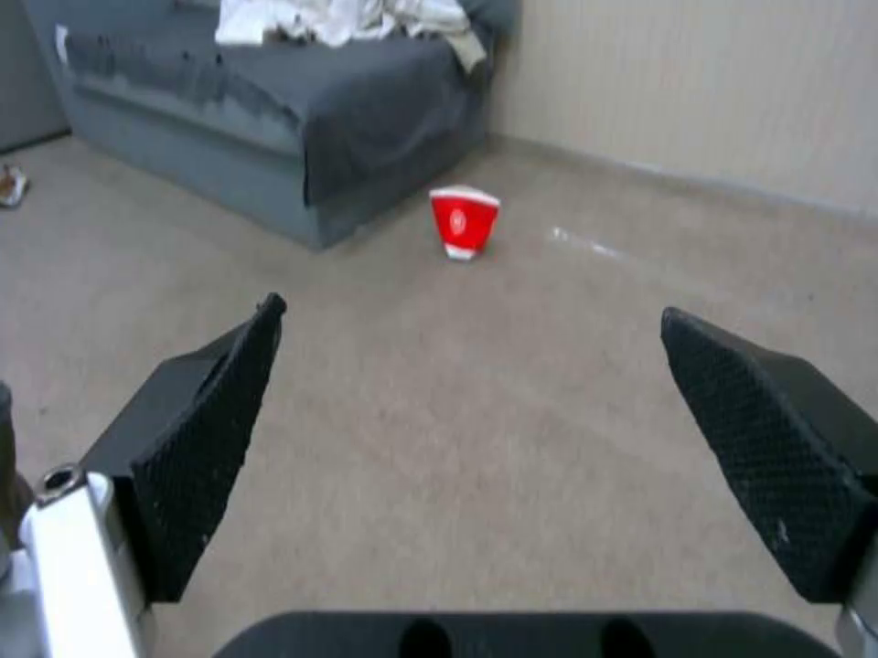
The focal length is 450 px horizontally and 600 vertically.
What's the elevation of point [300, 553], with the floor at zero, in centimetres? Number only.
0.0
